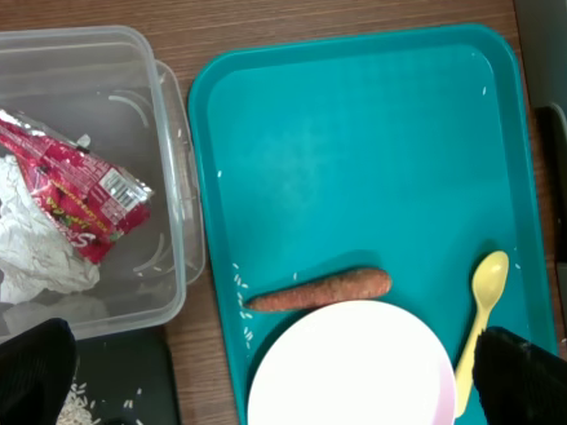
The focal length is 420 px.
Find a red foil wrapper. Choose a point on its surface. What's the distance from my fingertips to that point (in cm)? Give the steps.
Where the fingertips would meet: pixel (274, 343), depth ≈ 9.5 cm
Red foil wrapper: pixel (87, 193), depth ≈ 31.8 cm
Forward = object depth - fingertip depth = 31.8 - 9.5 = 22.3 cm
Right of the fingertips ≈ -14.5 cm
Down from the fingertips ≈ -3.5 cm
Straight-line distance = sqrt(forward^2 + right^2 + down^2) = sqrt(22.3^2 + (-14.5)^2 + (-3.5)^2) = 26.8 cm
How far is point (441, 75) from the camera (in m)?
0.392
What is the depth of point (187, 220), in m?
0.351
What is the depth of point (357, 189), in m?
0.381
